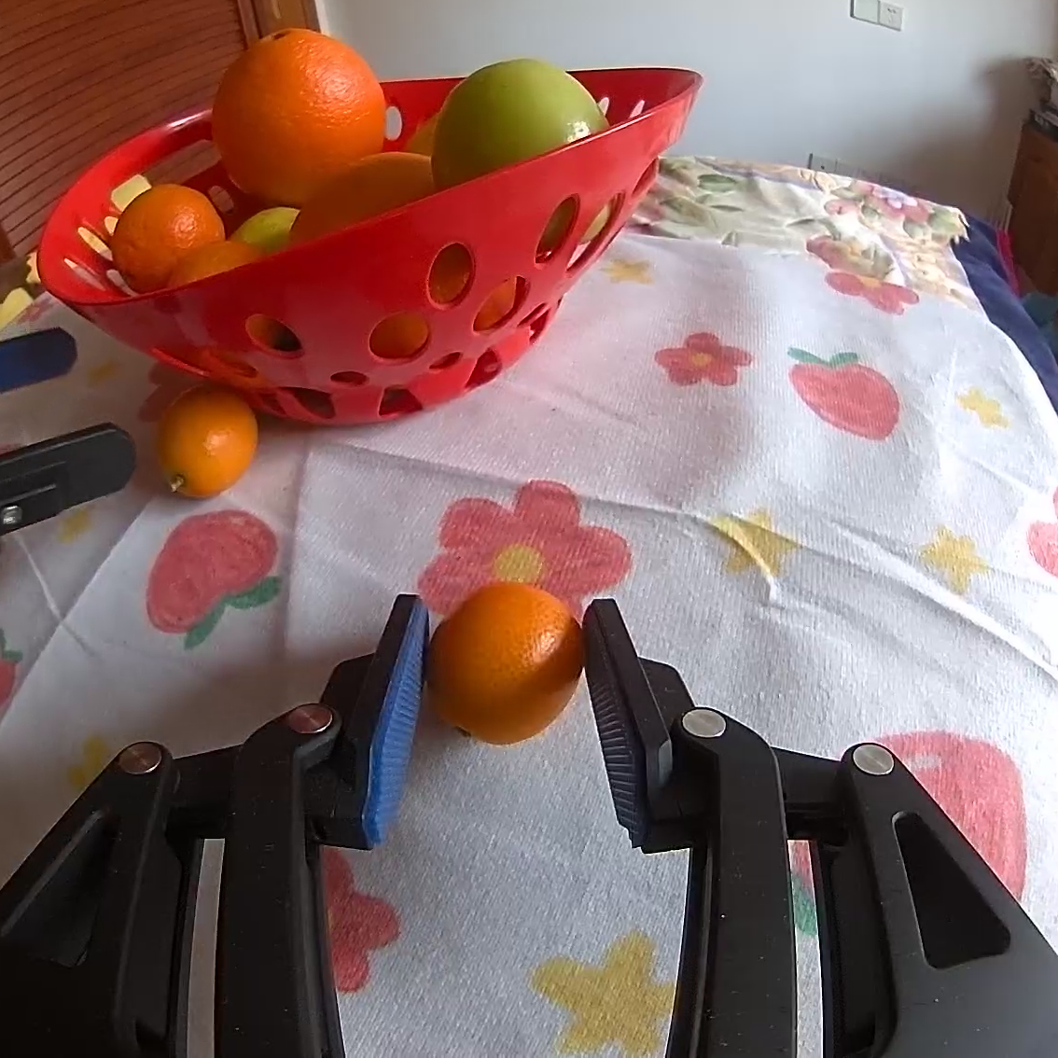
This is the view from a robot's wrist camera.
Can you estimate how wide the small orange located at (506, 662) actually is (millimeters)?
31 mm

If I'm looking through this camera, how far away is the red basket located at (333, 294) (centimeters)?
11.1 cm

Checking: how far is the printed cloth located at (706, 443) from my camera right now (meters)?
0.179 m

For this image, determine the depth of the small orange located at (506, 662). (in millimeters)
106 mm

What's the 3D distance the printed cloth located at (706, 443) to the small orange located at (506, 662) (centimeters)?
10.7 cm

